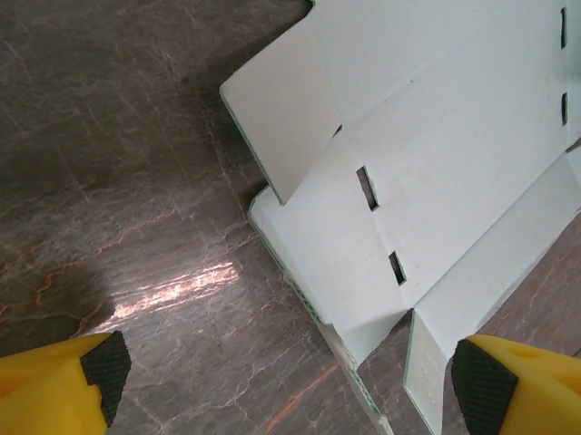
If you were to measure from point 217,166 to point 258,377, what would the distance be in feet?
0.289

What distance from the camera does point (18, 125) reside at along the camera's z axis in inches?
3.08

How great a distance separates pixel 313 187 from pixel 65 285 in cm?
8.1

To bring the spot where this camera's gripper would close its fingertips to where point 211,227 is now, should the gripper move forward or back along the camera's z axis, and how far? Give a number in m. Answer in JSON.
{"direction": "forward", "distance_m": 0.018}

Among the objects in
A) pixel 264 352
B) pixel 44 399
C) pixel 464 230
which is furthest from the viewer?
pixel 464 230

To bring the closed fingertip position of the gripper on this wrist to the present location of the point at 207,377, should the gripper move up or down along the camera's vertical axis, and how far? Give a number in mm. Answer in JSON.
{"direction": "down", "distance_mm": 23}

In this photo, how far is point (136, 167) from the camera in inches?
3.71

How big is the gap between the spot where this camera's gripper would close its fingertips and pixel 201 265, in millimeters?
40

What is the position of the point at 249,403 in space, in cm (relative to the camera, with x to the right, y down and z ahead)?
(-1.5, 7.6, 14.5)

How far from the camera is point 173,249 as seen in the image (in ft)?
0.351

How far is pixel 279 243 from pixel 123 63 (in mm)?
72

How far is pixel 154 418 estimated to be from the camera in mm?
122

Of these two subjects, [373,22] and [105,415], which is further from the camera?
[373,22]

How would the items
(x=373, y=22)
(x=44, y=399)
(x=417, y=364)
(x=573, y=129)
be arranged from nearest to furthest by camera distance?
(x=44, y=399) → (x=373, y=22) → (x=417, y=364) → (x=573, y=129)

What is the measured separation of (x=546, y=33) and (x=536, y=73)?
1.8 centimetres

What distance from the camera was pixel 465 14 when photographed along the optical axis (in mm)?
143

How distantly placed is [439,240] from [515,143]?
0.072m

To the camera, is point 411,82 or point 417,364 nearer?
point 411,82

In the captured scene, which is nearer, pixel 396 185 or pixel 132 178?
pixel 132 178

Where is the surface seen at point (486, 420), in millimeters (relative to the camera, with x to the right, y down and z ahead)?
(45, 45, 79)

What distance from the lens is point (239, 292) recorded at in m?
0.125

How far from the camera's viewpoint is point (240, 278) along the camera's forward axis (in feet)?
0.404

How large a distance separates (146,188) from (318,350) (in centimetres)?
10.5

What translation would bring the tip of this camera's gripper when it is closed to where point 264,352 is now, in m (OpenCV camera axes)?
(-0.010, 0.019, 0.047)

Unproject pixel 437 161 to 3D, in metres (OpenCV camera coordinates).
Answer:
(0.068, -0.026, 0.160)

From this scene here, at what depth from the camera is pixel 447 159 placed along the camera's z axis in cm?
16.4

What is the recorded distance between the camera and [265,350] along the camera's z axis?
0.140 m
